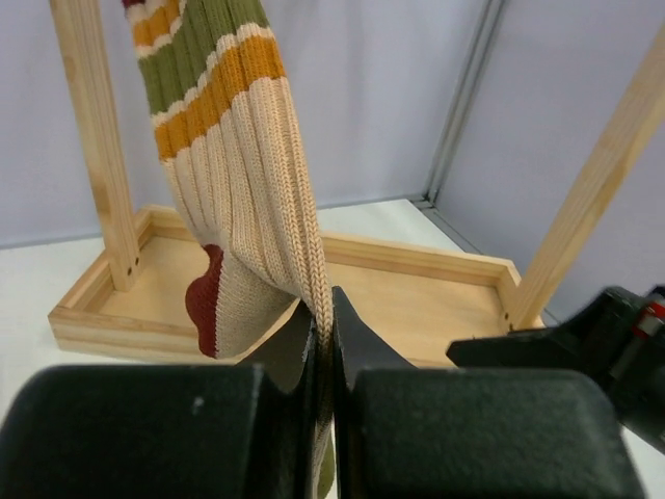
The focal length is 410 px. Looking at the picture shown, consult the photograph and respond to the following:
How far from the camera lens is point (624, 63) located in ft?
1.783

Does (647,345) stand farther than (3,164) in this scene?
No

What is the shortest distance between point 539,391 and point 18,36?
0.617m

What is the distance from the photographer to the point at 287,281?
0.137 meters

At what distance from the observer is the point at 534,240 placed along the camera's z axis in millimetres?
708

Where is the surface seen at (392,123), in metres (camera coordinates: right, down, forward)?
(0.109, -0.238, 0.756)

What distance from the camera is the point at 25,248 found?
55.4 cm

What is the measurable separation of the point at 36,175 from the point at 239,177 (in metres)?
0.544

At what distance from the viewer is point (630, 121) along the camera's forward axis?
0.373 meters

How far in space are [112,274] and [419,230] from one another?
0.506 m

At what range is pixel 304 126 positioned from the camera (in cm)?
67.6

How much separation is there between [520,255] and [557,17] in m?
0.383

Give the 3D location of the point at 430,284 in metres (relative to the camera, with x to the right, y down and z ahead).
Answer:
(0.148, 0.050, 0.622)

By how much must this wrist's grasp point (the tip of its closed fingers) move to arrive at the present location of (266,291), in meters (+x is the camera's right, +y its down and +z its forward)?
(-0.023, -0.002, 0.012)

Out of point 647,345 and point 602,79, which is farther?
point 602,79

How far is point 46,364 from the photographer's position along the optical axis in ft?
1.391

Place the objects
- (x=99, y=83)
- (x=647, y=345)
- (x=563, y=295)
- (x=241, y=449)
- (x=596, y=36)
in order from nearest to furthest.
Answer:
(x=241, y=449)
(x=647, y=345)
(x=99, y=83)
(x=596, y=36)
(x=563, y=295)

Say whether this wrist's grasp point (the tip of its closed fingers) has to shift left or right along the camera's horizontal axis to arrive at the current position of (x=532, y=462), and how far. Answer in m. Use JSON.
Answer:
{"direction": "right", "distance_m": 0.018}

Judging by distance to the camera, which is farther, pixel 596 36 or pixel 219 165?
pixel 596 36

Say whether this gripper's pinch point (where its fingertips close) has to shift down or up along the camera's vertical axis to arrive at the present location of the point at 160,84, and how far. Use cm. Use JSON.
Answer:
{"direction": "up", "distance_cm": 9.0}

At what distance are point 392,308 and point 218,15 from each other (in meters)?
0.473

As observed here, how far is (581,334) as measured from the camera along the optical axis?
0.216 metres

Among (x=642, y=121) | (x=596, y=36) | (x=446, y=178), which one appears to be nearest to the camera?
(x=642, y=121)

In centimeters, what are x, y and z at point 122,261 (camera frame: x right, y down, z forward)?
(-25.6, 1.2, 49.0)

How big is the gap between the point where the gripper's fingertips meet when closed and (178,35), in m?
0.122

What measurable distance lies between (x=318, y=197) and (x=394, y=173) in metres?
0.171

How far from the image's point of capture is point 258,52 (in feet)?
0.429
